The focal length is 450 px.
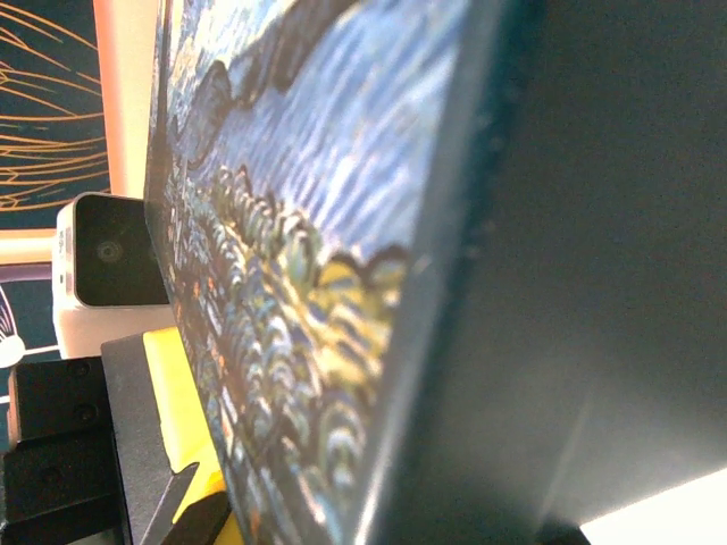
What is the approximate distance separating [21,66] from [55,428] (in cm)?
63.6

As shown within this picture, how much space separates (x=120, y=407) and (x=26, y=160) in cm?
61.3

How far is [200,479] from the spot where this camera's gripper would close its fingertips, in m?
0.04

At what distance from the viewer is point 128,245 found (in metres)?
0.17

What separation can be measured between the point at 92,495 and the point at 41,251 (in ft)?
1.91

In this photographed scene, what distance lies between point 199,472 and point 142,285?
9.3 cm

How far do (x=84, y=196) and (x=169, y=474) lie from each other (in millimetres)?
109

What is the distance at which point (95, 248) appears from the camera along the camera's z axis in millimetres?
159

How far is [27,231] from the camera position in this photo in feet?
1.89

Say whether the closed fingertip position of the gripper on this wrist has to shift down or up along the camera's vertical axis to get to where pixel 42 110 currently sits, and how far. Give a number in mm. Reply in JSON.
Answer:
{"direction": "up", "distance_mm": 251}

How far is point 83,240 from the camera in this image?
15.6 cm

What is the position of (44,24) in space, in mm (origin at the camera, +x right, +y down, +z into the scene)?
(-410, -326, 573)

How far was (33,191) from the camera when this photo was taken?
577 millimetres

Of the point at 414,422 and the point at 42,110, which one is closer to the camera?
the point at 414,422

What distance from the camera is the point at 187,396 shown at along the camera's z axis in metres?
0.10

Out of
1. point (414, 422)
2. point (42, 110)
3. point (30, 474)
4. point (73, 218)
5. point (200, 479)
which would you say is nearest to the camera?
point (414, 422)

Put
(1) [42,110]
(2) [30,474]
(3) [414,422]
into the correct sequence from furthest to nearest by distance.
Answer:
(1) [42,110] > (2) [30,474] > (3) [414,422]

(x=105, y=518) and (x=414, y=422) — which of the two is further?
(x=105, y=518)

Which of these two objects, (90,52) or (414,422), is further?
(90,52)

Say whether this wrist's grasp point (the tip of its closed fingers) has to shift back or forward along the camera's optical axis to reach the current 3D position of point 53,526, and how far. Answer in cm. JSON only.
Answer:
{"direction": "forward", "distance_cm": 3.0}

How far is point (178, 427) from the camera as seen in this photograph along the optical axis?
99 millimetres

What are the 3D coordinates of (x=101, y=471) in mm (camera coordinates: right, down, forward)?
(-77, 58, 131)

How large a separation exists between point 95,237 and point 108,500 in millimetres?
87

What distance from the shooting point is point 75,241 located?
154 millimetres

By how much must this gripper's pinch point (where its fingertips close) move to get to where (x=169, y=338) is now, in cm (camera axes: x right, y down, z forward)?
(-4.9, -1.9, 1.5)

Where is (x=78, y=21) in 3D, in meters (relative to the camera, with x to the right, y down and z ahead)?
(-0.377, -0.340, 0.589)

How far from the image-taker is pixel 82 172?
0.60m
